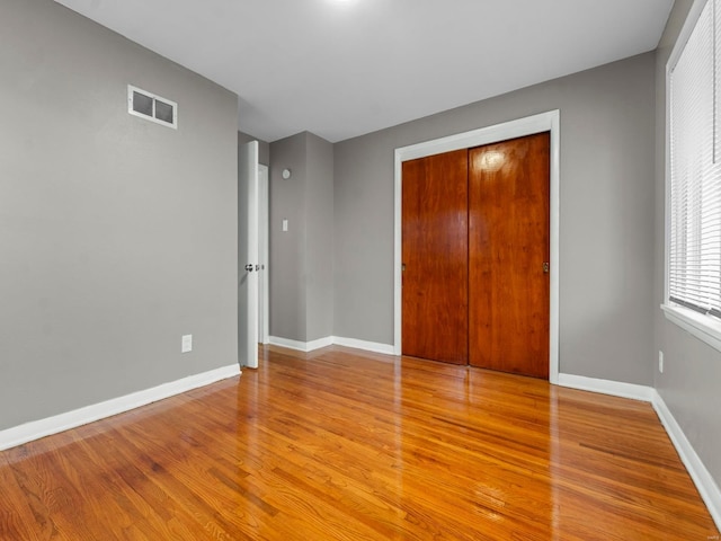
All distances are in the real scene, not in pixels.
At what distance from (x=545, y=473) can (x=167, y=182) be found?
2.95 metres

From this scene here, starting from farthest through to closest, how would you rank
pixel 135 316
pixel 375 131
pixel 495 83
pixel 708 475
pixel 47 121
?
pixel 375 131 > pixel 495 83 > pixel 135 316 > pixel 47 121 > pixel 708 475

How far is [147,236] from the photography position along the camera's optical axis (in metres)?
2.34

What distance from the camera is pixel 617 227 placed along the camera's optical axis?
8.03 ft

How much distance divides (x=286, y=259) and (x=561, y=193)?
9.38 ft

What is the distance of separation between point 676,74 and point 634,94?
51 cm

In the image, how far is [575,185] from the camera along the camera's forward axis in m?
2.62

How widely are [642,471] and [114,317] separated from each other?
3.07 metres

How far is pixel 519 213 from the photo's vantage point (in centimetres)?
293

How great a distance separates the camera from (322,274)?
3994 millimetres

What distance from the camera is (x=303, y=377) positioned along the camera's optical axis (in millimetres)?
2910

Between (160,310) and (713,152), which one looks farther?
(160,310)

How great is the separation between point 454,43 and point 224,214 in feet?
7.20

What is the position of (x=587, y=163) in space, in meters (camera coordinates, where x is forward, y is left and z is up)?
(2.57, -1.76, 0.83)

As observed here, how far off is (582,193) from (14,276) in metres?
3.74

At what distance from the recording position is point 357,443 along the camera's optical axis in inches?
71.4

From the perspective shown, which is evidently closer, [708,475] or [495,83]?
[708,475]

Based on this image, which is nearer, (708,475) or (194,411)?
(708,475)

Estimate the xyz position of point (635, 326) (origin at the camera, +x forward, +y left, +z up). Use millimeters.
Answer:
(2393, -1992, -403)

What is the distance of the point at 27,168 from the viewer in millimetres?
1821

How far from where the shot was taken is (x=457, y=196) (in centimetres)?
328

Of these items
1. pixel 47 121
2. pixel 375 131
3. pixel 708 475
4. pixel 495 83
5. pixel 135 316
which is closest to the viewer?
pixel 708 475

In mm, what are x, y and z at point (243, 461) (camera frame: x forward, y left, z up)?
(1642, 578, -947)
